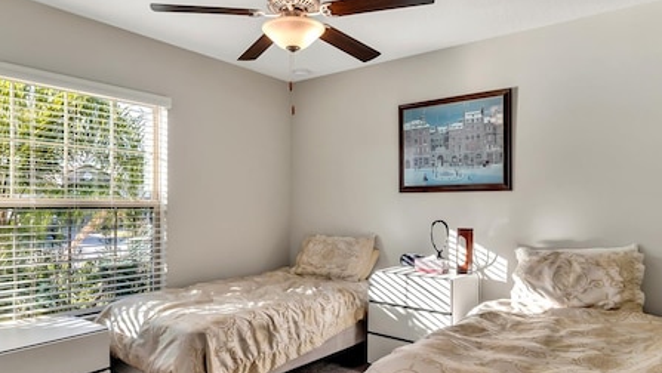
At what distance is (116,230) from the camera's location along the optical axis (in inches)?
126

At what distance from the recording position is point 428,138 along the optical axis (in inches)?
149

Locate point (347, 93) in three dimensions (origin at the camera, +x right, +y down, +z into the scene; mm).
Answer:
(144, -857, 4314)

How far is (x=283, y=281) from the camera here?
12.4ft

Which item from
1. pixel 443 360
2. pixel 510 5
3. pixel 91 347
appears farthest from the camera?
pixel 510 5

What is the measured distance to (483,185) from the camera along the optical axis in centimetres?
350

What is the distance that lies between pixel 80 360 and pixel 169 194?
4.59ft

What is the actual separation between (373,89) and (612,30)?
1.78 m

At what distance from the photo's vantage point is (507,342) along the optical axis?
1.99m

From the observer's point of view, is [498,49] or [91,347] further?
[498,49]

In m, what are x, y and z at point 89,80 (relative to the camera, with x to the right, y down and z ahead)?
(-1.63, -0.71, 3.04)

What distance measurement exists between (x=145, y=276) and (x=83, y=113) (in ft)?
4.08

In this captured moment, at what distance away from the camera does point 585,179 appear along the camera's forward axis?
3.12 metres

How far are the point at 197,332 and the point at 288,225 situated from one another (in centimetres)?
233

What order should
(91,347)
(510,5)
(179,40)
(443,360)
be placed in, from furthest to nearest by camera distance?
(179,40), (510,5), (91,347), (443,360)

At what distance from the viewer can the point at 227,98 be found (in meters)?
4.03

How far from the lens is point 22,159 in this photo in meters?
2.72

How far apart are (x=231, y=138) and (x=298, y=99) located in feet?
3.08

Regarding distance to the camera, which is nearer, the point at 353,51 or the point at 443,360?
the point at 443,360

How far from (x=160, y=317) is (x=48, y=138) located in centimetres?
136

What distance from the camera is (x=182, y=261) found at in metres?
3.59

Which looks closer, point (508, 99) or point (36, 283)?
point (36, 283)

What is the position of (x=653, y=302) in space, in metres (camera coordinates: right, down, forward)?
(1.94, 0.70, 2.86)
